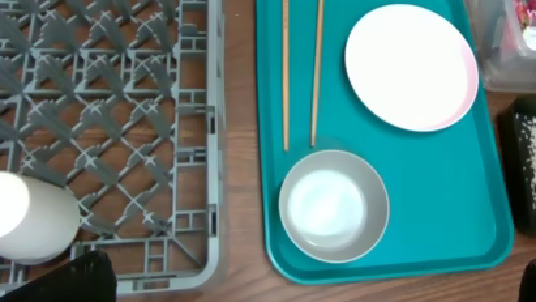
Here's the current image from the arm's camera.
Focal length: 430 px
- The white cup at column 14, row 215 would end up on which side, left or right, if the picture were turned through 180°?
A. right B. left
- A. right
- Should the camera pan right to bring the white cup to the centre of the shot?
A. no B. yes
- A. no
